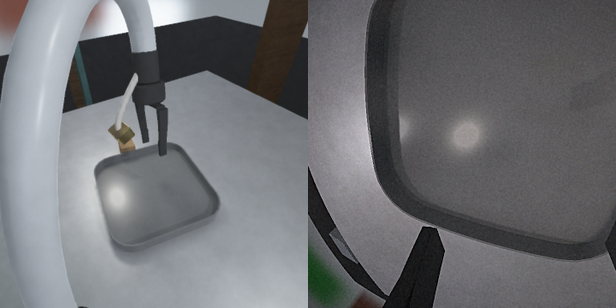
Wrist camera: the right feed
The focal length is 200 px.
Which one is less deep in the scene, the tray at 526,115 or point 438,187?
The tray at 526,115
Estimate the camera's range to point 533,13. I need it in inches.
5.1 inches
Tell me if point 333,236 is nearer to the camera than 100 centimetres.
No
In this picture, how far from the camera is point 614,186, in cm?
15.3 centimetres
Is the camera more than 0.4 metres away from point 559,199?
No
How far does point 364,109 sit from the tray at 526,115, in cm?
20.8 centimetres
